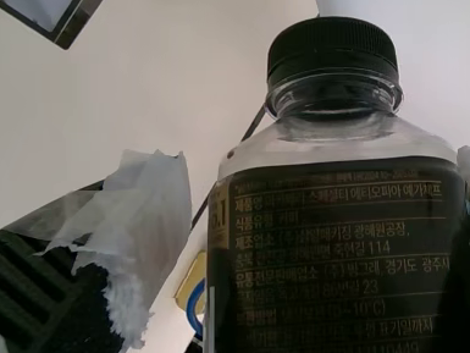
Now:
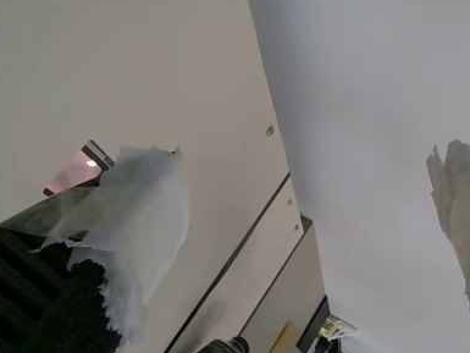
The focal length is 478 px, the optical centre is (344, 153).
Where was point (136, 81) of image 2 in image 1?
out of view
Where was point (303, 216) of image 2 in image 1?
hidden
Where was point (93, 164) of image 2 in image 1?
out of view
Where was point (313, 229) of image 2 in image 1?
hidden
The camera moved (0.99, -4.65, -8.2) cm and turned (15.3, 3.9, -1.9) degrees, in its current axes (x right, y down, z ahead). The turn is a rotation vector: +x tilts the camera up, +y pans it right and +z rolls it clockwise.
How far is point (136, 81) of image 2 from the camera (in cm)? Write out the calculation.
In image 1: out of view, so can't triangulate
Depth by eye ≈ 38.7 cm
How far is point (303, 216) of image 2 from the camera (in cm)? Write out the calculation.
In image 1: hidden, so can't triangulate
Depth by eye ≈ 98.4 cm
